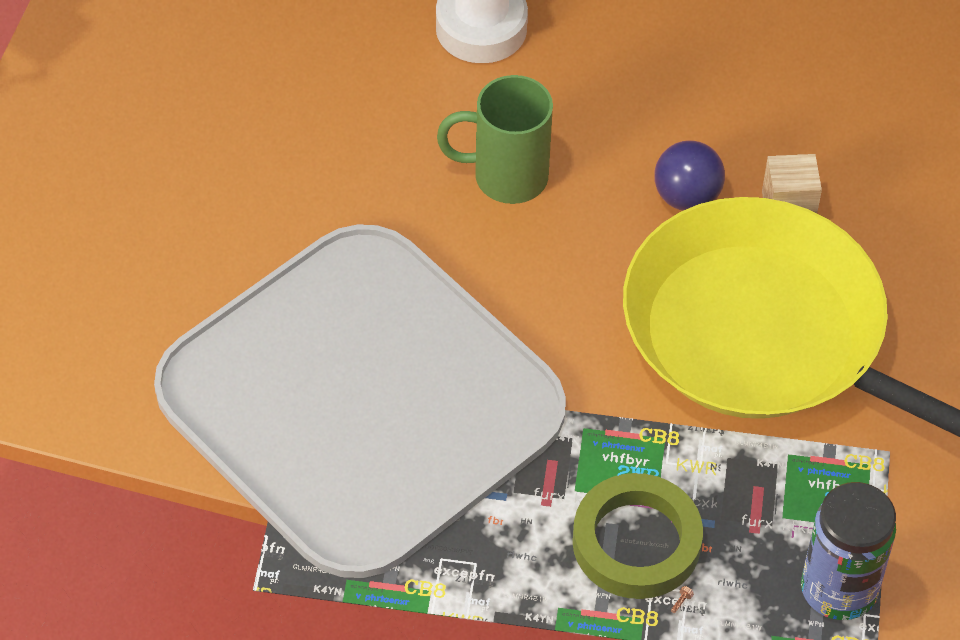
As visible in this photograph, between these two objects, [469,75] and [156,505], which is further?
[156,505]

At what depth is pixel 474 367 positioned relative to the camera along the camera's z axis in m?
2.453

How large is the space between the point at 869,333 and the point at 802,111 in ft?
0.933

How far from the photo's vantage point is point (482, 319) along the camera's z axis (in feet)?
8.146

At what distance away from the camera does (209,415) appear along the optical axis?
2419 mm

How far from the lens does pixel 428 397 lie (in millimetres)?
2434

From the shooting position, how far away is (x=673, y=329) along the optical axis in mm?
2481

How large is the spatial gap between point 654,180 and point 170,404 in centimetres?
50.3

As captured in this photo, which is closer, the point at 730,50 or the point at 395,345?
the point at 395,345

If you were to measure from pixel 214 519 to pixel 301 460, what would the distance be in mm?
777

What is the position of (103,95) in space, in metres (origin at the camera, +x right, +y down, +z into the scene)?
(-0.367, -0.219, 2.631)

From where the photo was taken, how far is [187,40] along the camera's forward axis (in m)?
2.672

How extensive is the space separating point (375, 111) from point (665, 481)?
506 mm

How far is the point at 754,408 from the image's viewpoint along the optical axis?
243.3 centimetres

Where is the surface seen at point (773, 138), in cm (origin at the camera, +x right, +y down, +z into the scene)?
(28.4, -17.6, 261.4)

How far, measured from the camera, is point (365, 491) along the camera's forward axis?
7.799ft

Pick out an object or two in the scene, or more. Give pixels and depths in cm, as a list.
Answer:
- ball (689, 174): 251.1 cm

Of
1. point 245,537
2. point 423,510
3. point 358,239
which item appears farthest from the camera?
point 245,537
